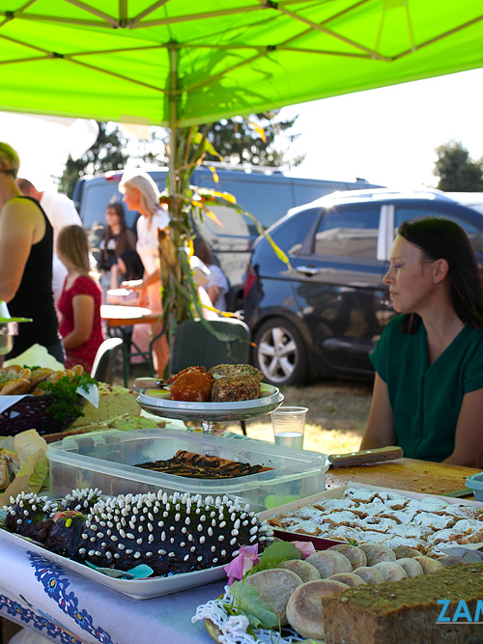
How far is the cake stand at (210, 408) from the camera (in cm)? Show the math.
Edges: (140, 407), (283, 399)
Actual span ~ 34.3 cm
Span in pixels = sqrt((283 - 140)**2 + (407 - 399)**2) = 143 px
Focal length ~ 740 px
Distance = focal length * actual span / span in pixels = 740 * 34.3 / 143 = 177.5 cm
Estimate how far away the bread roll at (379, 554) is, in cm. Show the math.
Edges: (358, 546), (395, 559)
Actual span ~ 5.7 cm
Span in pixels = sqrt((395 - 358)**2 + (559 - 546)**2) = 39 px
Distance = focal length * actual span / span in pixels = 740 * 5.7 / 39 = 108.2 cm
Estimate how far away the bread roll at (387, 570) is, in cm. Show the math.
Edges: (371, 567), (408, 577)
Actual span ~ 5.1 cm
Span in pixels = sqrt((408 - 371)**2 + (577 - 567)**2) = 38 px
Distance = focal length * actual span / span in pixels = 740 * 5.1 / 38 = 99.3 cm
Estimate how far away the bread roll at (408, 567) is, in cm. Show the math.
Edges: (403, 557), (419, 575)
Actual span ~ 3.3 cm
Span in pixels = sqrt((419 - 403)**2 + (575 - 557)**2) = 24 px
Distance = focal length * actual span / span in pixels = 740 * 3.3 / 24 = 101.8 cm
